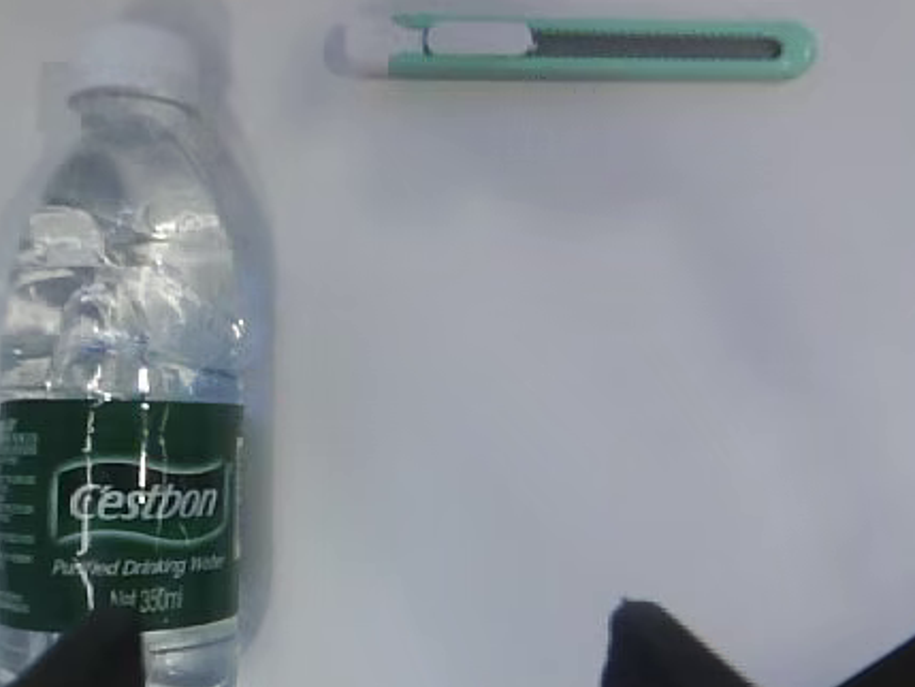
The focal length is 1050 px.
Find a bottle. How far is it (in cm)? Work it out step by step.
Position in the image: (124, 346)
Edges: (2, 378), (244, 390)
Size in pixels = √((244 - 2)² + (390 - 378)²) = 242 px
Actual size ≈ 5.8 cm
Distance = focal length × actual size / size in pixels = 1050 × 5.8 / 242 = 25.2 cm
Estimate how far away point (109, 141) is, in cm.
26.5
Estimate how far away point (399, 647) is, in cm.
29.5
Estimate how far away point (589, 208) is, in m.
0.295
